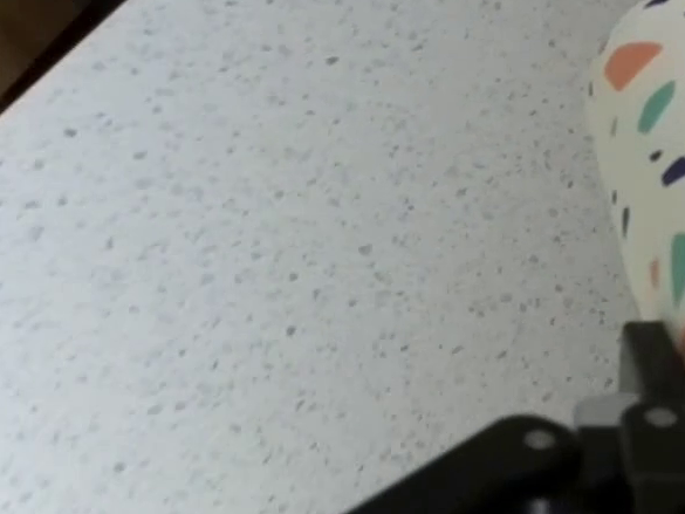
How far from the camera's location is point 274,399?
32.5cm

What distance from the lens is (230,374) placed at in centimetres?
32.2

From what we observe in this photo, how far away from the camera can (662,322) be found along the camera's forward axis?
0.158 metres

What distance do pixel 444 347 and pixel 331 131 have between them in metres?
0.091

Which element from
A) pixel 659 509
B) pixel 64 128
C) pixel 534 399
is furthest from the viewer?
pixel 534 399

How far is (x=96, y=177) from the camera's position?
1.036ft

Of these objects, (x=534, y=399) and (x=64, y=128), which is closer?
(x=64, y=128)

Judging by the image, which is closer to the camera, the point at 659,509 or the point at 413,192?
the point at 659,509

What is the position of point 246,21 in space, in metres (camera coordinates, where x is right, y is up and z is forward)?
(-0.032, 0.083, 0.320)

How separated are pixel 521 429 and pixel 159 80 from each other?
0.763 ft

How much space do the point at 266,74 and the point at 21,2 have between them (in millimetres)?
978

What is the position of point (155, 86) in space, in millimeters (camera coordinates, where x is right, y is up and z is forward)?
(-62, 58, 317)

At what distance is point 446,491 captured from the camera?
0.351ft

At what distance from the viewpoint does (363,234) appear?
326 millimetres

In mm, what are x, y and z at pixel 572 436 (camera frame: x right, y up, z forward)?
(32, -25, 118)

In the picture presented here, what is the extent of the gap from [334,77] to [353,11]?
0.083 ft

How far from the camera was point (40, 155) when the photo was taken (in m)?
0.314

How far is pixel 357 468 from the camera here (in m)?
0.329

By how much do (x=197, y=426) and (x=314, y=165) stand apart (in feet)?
0.339

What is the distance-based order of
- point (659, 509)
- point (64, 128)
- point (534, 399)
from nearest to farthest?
point (659, 509) < point (64, 128) < point (534, 399)

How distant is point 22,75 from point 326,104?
973mm

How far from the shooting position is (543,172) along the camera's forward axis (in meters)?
0.333
